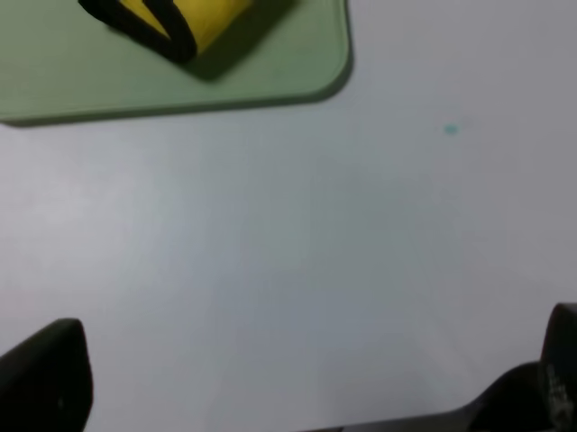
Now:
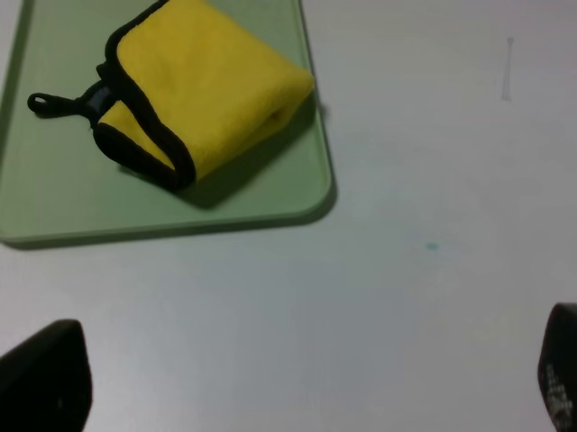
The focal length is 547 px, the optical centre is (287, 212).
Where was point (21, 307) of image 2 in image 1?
[29, 191]
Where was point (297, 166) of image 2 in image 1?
[310, 28]
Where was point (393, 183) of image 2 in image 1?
[417, 50]
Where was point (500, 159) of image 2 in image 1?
[540, 21]
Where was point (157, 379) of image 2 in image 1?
[174, 265]
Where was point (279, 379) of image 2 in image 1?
[289, 266]
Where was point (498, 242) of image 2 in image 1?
[520, 124]
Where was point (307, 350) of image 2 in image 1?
[317, 239]
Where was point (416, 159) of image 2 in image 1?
[446, 19]
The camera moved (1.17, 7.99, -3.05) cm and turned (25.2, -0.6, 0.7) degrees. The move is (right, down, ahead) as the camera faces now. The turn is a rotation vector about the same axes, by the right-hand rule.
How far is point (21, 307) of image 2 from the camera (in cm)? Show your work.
In image 1: (29, 191)
Lens distortion: small
With the camera's turn undone = (29, 191) rotated by (-25.2, 0.6, -0.7) degrees = (15, 447)
Parallax in y = 447 − 307 = 140 px
Pixels from centre = 447 − 212 = 235 px
Depth = (focal length × move down − pixels from centre × move ahead) ÷ parallax = (547 × 7.99 − 235 × (-3.05)) ÷ 140 = (4370.53 − (-716.75)) ÷ 140 = 5087.28 ÷ 140 = 36.3 cm
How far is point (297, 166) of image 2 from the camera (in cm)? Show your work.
In image 1: (310, 28)
Lens distortion: small
With the camera's turn undone = (310, 28) rotated by (-25.2, 0.6, -0.7) degrees = (314, 275)
Parallax in y = 275 − 166 = 109 px
Pixels from centre = 275 − 212 = 63 px
Depth = (focal length × move down − pixels from centre × move ahead) ÷ parallax = (547 × 7.99 − 63 × (-3.05)) ÷ 109 = (4370.53 − (-192.15)) ÷ 109 = 4562.68 ÷ 109 = 41.9 cm
